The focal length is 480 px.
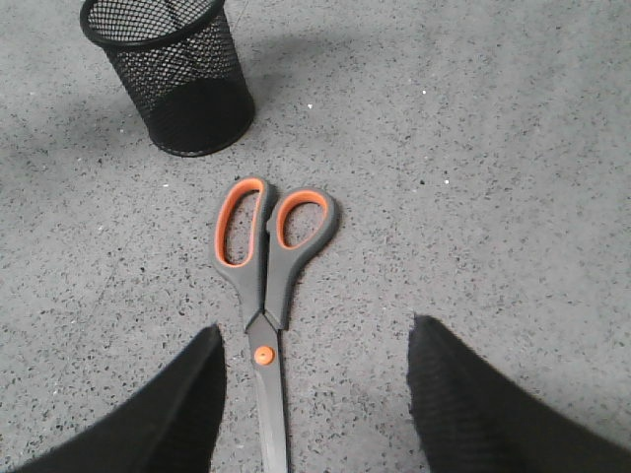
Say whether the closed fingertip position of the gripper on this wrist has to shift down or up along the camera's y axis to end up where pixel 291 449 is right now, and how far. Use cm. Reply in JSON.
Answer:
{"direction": "down", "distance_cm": 7.5}

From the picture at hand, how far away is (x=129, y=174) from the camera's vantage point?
0.35 metres

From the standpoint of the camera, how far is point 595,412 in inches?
8.77

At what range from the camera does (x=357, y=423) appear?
234 millimetres

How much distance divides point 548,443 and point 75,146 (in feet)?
1.28

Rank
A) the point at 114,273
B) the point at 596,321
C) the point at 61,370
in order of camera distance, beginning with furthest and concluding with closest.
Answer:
the point at 114,273 → the point at 61,370 → the point at 596,321

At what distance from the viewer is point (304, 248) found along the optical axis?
0.921 ft

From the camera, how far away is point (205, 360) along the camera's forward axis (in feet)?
0.31

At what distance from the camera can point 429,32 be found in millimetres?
399

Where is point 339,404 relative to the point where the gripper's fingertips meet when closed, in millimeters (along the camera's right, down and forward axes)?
(9, 56, 123)

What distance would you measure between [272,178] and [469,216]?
13.1cm

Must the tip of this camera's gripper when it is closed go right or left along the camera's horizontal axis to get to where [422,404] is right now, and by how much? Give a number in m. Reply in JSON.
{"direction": "right", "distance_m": 0.022}

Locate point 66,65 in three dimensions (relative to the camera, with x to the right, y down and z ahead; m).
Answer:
(-0.227, -0.144, 0.438)

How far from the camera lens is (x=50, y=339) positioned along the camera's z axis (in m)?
0.28

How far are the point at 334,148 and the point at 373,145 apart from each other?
2.7 centimetres

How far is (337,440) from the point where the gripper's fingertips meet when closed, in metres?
0.13

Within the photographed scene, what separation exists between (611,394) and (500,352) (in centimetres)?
5.1

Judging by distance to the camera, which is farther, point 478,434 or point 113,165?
point 113,165

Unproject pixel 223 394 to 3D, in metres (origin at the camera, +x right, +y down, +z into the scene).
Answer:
(-0.021, 0.037, 0.106)

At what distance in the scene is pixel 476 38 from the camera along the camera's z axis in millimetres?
386

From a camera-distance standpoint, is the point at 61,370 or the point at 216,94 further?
the point at 216,94

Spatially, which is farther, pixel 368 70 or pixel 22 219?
pixel 368 70

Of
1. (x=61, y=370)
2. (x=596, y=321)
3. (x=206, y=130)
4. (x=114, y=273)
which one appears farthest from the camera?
(x=206, y=130)

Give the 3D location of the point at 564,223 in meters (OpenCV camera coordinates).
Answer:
(0.141, -0.002, 0.280)

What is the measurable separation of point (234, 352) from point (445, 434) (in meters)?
0.19

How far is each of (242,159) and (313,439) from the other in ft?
0.64

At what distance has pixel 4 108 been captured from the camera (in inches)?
16.24
